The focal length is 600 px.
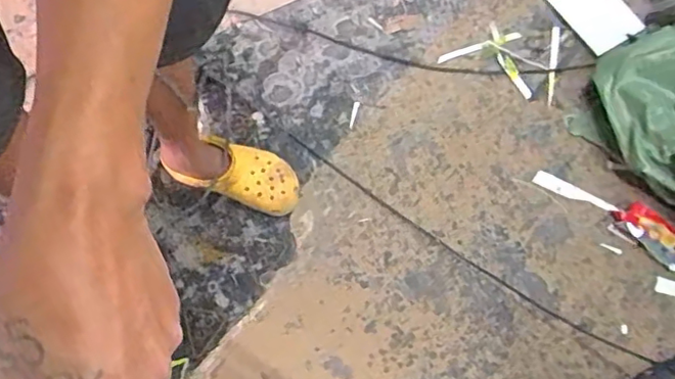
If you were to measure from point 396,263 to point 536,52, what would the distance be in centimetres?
53.8

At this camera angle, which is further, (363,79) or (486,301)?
(363,79)

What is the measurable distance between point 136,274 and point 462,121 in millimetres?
1007

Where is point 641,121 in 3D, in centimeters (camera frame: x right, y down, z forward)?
(56.3, -12.7, 110.2)

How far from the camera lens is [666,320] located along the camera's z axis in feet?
3.58

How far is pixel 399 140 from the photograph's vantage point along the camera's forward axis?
1.18m

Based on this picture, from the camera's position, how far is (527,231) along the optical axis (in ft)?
3.76

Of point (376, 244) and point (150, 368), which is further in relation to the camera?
point (376, 244)

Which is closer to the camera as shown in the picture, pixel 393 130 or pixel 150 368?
pixel 150 368

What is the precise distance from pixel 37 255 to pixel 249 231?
34.87 inches

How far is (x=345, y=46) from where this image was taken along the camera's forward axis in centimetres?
123.8

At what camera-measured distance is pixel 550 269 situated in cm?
112.7

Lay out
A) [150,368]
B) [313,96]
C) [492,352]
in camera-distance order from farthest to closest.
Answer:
[313,96] > [492,352] > [150,368]

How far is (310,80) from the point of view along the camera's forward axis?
1222 mm

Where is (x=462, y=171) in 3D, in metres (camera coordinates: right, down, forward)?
(0.246, -0.036, 1.169)

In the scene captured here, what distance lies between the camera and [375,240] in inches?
44.48

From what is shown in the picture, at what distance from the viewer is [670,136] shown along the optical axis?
1104 mm

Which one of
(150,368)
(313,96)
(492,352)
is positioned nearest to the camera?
(150,368)

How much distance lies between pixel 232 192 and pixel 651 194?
0.80 m

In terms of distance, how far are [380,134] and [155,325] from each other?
93.8 centimetres

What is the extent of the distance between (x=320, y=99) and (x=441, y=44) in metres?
0.28

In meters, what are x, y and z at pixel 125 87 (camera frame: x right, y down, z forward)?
(-0.095, -0.046, 0.267)

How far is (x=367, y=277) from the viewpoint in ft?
3.63
